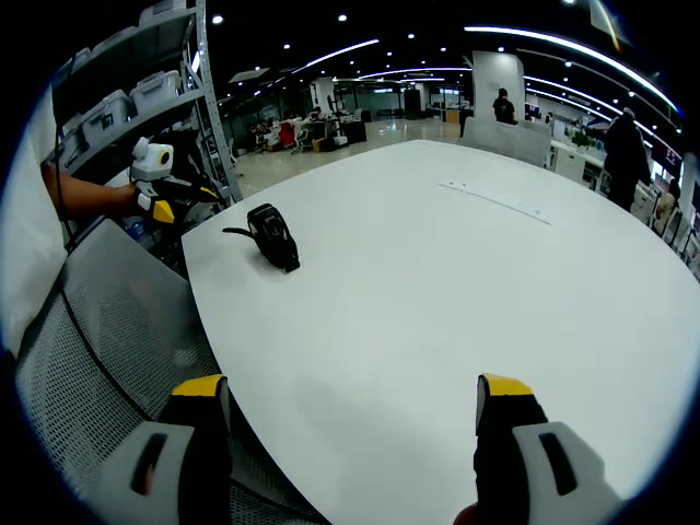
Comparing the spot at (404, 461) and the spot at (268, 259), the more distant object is the spot at (268, 259).
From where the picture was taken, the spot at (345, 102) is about 516.6 cm away.
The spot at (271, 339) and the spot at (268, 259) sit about 14.2 cm from each other.
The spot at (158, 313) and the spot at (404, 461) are 32.2 cm apart.
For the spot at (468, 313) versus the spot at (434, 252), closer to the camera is the spot at (468, 313).
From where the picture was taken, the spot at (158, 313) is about 21.8 cm away.
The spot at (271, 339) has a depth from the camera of 24.1 cm.
